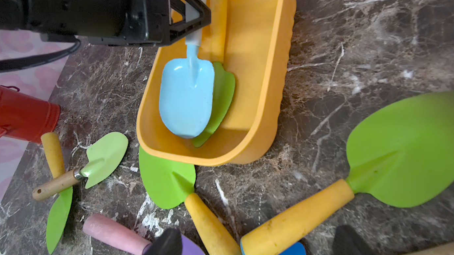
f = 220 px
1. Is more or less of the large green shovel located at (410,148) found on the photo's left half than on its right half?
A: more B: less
B
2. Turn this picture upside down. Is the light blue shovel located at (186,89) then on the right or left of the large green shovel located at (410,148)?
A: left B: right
B
